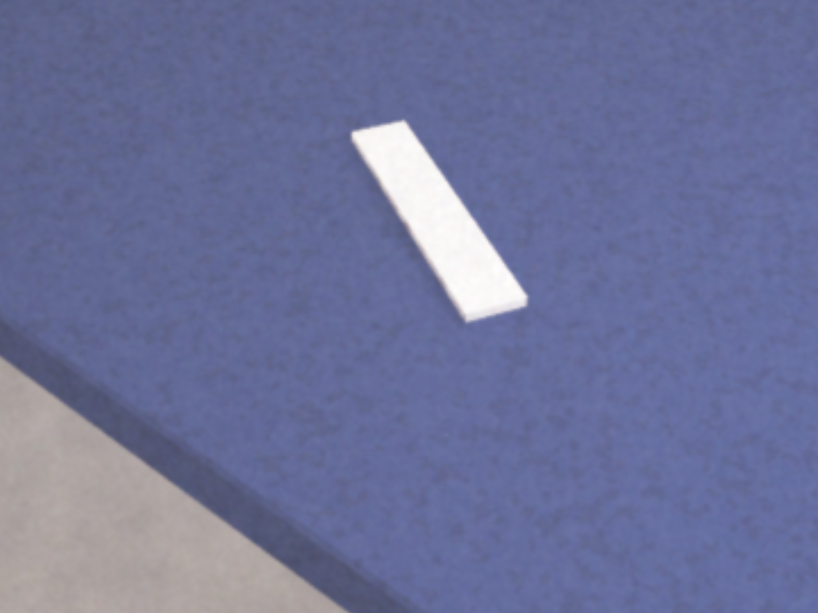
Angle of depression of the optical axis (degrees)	40 degrees
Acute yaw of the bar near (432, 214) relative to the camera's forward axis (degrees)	20 degrees
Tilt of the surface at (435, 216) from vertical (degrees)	90 degrees
